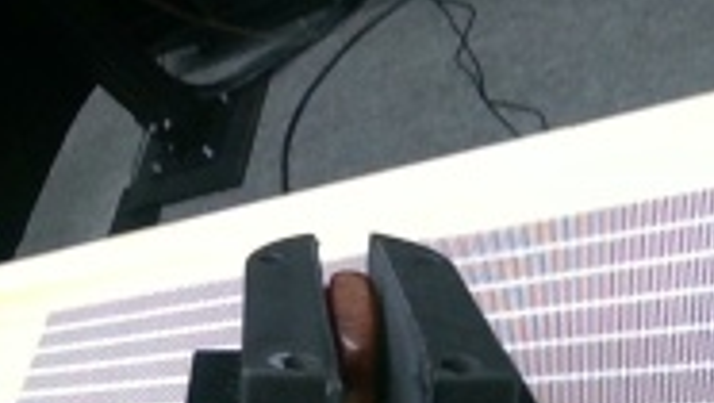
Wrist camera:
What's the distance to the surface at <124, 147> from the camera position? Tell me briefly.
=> Somewhere near 1.65 m.
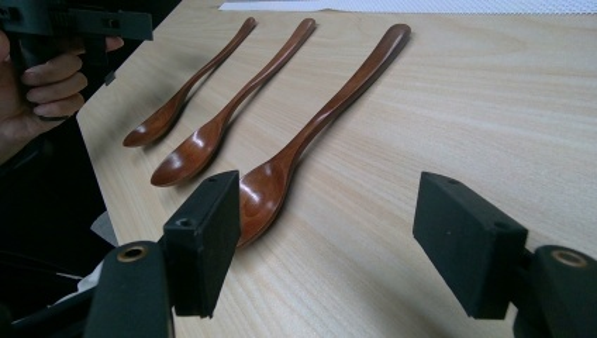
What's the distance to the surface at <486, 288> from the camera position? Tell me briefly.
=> Somewhere near 0.07 m.
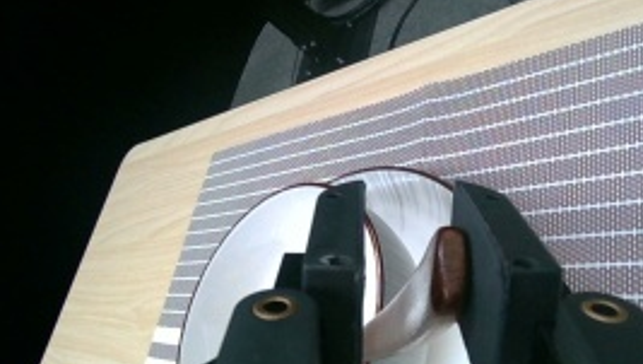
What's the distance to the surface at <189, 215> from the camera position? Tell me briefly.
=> Somewhere near 0.45 m.
